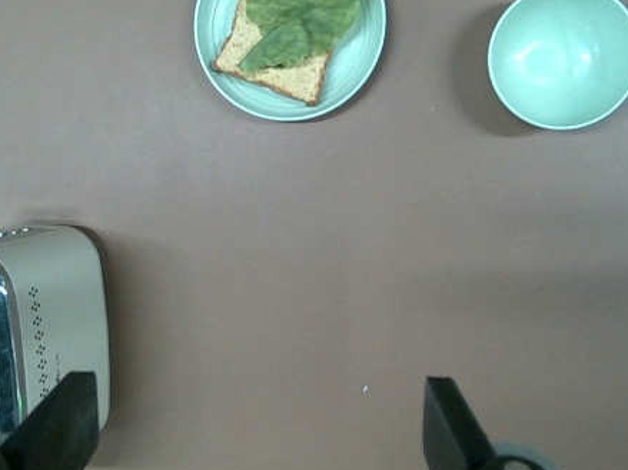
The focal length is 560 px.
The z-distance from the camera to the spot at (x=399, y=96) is 0.575 metres.
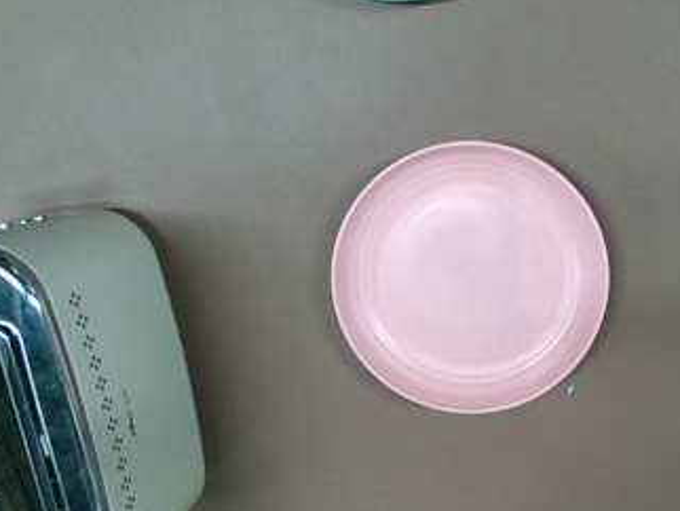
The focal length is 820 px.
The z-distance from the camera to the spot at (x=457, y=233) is 0.597 metres.
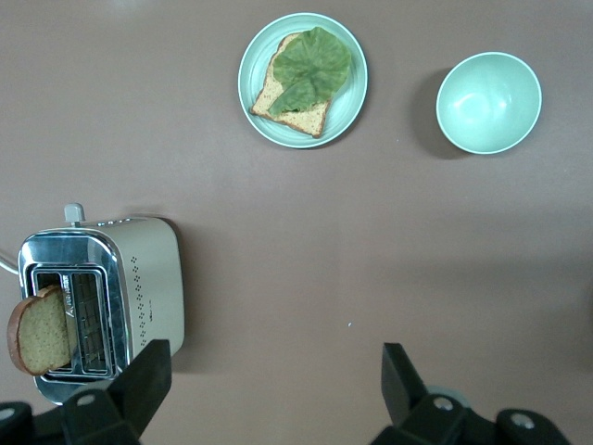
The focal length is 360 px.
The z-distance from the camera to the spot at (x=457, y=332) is 0.583 metres.
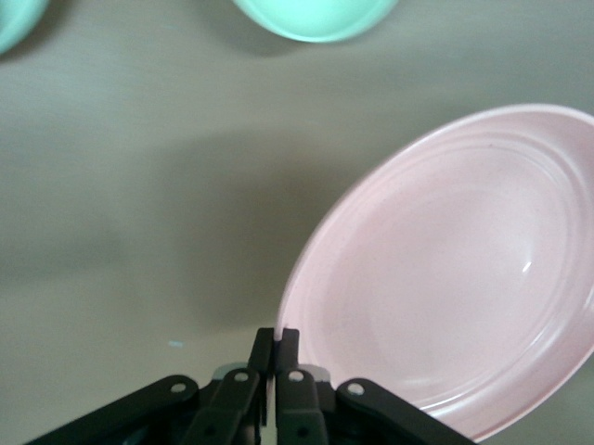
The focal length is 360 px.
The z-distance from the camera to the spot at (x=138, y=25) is 0.278 metres.
